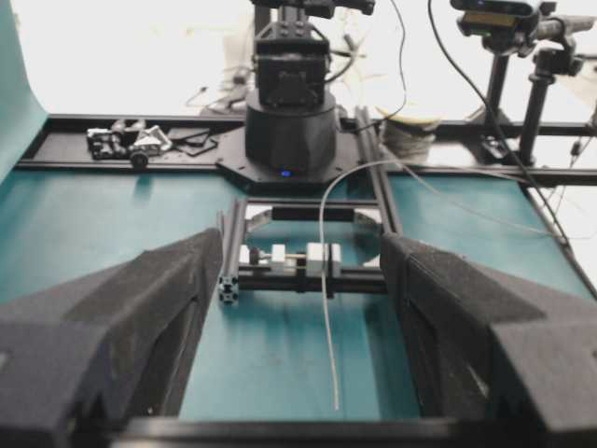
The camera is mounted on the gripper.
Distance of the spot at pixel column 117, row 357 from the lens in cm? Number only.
9.6
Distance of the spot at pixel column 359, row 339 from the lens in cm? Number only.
53.5
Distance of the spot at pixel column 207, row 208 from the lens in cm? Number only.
72.2
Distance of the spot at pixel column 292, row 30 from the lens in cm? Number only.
71.2
